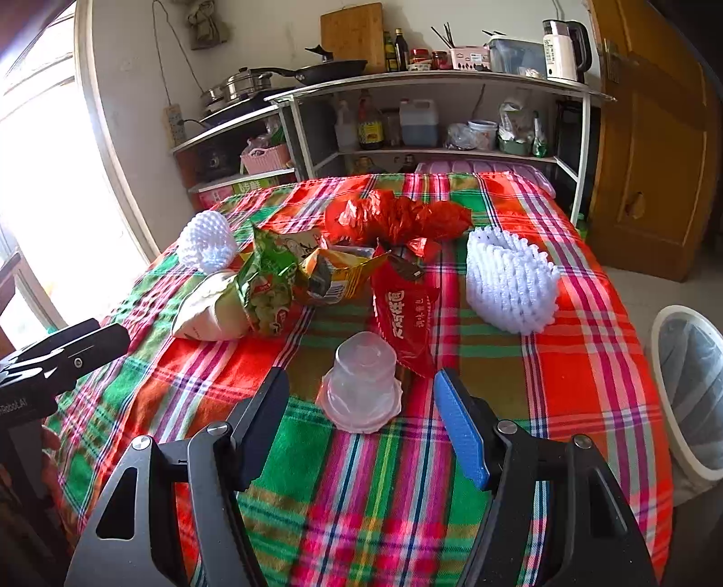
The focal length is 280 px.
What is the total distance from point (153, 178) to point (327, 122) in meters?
0.881

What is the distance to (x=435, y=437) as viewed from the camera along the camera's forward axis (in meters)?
0.129

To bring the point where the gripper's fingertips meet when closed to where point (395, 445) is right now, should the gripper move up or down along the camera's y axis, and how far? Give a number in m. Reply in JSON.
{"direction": "down", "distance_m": 0.036}

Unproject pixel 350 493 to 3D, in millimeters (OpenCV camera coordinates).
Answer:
(-5, 93, 114)

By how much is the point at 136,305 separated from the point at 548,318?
1.384ft

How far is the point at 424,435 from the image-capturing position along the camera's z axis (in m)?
0.131

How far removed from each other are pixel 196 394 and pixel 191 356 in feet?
0.150

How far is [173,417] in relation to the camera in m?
0.154

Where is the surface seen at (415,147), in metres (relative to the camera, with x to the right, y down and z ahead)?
(0.241, -0.672, 1.043)

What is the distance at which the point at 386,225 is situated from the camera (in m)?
0.238

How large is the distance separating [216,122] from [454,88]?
1055mm

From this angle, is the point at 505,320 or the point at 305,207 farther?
the point at 305,207

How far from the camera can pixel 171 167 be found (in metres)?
1.033

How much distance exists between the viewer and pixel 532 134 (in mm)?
810

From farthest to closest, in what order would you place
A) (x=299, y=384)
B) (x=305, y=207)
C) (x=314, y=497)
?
(x=305, y=207) > (x=299, y=384) > (x=314, y=497)

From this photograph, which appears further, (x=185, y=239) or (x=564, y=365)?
(x=185, y=239)

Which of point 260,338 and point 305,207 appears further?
point 305,207

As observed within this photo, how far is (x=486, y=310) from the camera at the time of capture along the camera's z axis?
6.41 inches

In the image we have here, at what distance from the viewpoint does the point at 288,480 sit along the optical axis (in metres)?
0.121

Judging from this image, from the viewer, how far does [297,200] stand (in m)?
0.397

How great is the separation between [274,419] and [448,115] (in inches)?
52.79

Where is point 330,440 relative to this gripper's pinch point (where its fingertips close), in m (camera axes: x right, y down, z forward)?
(-0.017, 0.037, 0.007)

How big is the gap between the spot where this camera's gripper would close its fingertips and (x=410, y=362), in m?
0.032

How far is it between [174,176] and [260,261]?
1399 mm

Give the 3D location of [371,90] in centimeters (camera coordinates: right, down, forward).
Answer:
(5.2, -94.0, 95.7)

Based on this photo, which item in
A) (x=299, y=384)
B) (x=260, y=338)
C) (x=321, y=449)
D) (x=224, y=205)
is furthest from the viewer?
(x=224, y=205)

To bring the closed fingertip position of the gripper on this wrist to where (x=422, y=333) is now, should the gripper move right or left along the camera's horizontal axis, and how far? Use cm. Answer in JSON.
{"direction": "right", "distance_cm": 3.7}
